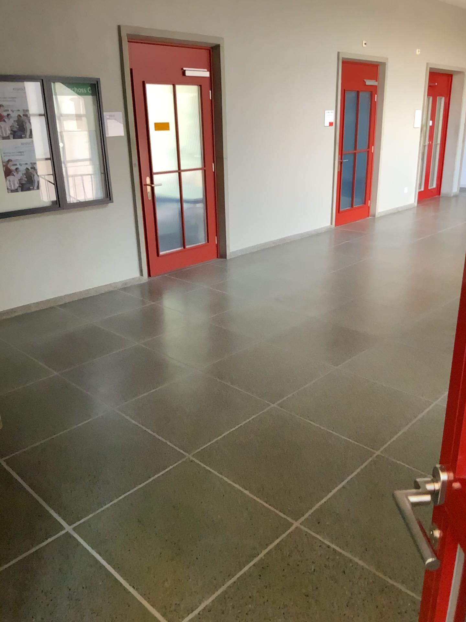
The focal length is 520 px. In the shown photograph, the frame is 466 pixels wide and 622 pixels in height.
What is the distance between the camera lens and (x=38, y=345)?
13.1ft

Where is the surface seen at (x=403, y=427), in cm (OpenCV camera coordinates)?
(92, 67, 280)

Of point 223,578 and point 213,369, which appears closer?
point 223,578

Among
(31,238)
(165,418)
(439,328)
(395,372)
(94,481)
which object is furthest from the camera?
(31,238)

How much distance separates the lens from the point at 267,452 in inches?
104

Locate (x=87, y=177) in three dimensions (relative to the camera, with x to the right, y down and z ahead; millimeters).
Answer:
(-1367, -1197, 4883)

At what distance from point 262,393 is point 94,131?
10.1 ft

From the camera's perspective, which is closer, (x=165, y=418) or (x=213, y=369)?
(x=165, y=418)

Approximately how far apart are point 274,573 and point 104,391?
5.62 ft

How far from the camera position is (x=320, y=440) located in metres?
2.73

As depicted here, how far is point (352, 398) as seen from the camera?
314cm

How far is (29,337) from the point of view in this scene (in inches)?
162

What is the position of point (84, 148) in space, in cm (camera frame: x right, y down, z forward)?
(-137, -145, 480)

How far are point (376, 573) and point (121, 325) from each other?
2933 millimetres

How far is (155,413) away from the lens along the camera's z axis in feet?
9.91

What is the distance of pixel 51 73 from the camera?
4445 millimetres

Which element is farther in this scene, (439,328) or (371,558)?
(439,328)

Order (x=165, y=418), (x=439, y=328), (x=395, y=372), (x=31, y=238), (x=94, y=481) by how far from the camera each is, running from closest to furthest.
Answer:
(x=94, y=481)
(x=165, y=418)
(x=395, y=372)
(x=439, y=328)
(x=31, y=238)

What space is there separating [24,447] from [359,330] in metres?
2.59

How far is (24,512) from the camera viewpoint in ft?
7.41

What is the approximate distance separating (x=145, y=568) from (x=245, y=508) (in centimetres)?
50

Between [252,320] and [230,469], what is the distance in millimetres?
1985

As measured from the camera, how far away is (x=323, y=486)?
7.83 ft
